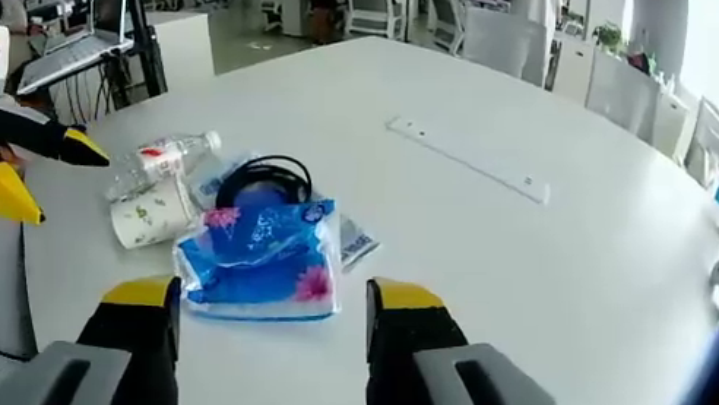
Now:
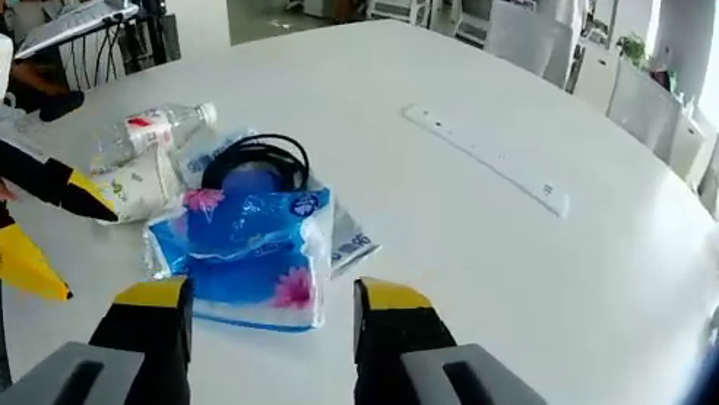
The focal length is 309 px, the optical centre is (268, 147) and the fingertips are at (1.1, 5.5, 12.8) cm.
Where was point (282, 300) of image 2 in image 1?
[303, 295]
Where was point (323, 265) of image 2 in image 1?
[336, 261]
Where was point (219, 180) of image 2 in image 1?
[231, 200]
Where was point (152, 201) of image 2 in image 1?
[176, 222]
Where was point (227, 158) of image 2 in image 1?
[235, 180]
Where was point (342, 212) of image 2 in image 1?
[345, 218]
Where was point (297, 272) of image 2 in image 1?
[314, 270]
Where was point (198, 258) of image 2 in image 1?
[226, 267]
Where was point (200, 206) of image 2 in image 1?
[220, 224]
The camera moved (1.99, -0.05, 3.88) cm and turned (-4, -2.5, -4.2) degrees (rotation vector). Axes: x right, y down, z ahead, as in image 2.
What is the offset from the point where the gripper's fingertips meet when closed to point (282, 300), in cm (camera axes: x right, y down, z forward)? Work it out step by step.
Match in image 1: (303, 295)
Lens distortion: small
With the camera's turn undone = (303, 295) rotated by (4, 2.5, 4.2) degrees = (306, 273)
Shift in y = 273 - 300 = -27 px
Pixels from centre = 273 - 147 = 126 px
Depth = (focal length * move down - pixels from centre * move ahead) / shift = (309 * (-0.05) - 126 * 3.88) / (-27) = (-15.45 - 488.88) / (-27) = -504.33 / (-27) = 18.7 cm
Right of the camera: about 1.0 cm
Down from the camera: about 10.1 cm
From the fingertips = (right, down, depth) - fingertips = (1.0, 10.1, 18.7) - (1.1, 5.5, 12.8) = (-0.1, 4.6, 5.9) cm
Between the fingers? no
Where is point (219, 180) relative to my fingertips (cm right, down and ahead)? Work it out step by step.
Match in image 1: (231, 200)
Lens distortion: small
With the camera's turn undone = (231, 200) rotated by (4, 2.5, 4.2) degrees = (242, 176)
Shift in x = 242 - 219 = 23 px
Pixels from centre = 242 - 268 = -26 px
Depth = (focal length * move right - pixels from centre * move ahead) / shift = (309 * 1.99 - (-26) * 3.88) / 23 = (614.91 - (-100.88)) / 23 = 715.79 / 23 = 31.1 cm
Right of the camera = (x - centre x) * depth / focal length = (219 - 268) * 31.1 / 309 = -4.9 cm
Down from the camera = (y - centre y) * depth / focal length = (180 - 147) * 31.1 / 309 = 3.3 cm
From the fingertips = (right, down, depth) - fingertips = (-4.9, 3.3, 31.1) - (1.1, 5.5, 12.8) = (-6.0, -2.2, 18.3) cm
Between the fingers? no
